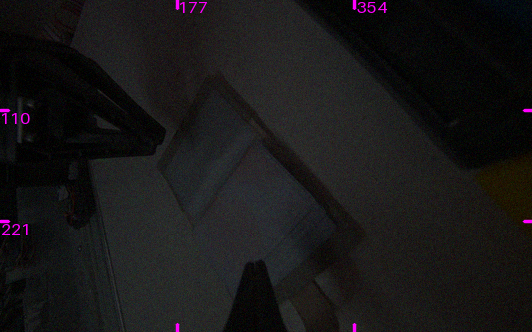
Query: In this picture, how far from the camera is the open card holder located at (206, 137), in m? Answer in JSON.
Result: {"answer_m": 0.158}
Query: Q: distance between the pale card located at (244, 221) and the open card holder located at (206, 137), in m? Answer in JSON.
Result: {"answer_m": 0.072}
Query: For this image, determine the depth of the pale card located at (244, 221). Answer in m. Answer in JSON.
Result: {"answer_m": 0.131}
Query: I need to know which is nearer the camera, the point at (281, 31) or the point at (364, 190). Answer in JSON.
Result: {"answer": "point at (364, 190)"}
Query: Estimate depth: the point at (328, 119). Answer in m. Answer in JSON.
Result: {"answer_m": 0.112}
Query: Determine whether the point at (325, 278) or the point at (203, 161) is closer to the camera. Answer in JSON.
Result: {"answer": "point at (325, 278)"}
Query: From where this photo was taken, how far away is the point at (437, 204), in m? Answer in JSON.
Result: {"answer_m": 0.086}
